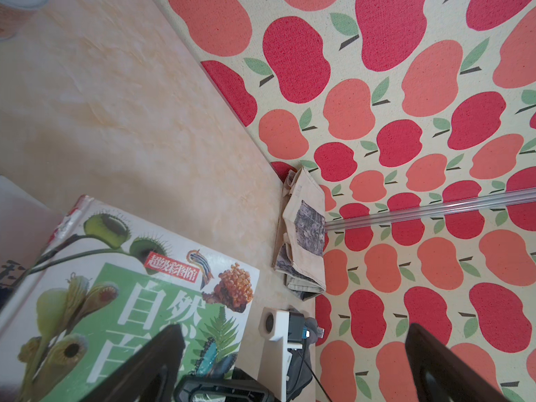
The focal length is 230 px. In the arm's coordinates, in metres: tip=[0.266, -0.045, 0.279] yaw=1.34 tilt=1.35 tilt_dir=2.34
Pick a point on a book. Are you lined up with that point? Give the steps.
Book: pixel (120, 278)
Where the gripper would land, going straight down: (73, 334)
Gap right in the picture ≈ 0.012 m
Gap up in the picture ≈ 0.035 m
Picture right, in the arm's axes = (cos(yaw), sin(yaw)) = (cos(1.34), sin(1.34)) = (0.229, 0.973)
Picture up, in the arm's axes = (-sin(yaw), cos(yaw)) = (-0.973, 0.229)
Move = gap right × picture right + gap up × picture up = 0.012 × (0.229, 0.973) + 0.035 × (-0.973, 0.229) = (-0.031, 0.020) m
New position = tip + move = (0.266, -0.045) + (-0.031, 0.020) = (0.235, -0.025) m
Distance to move = √((-0.031)² + 0.020²) = 0.037 m
Lined up (within 0.02 m)? 0.037 ≥ 0.02, so no
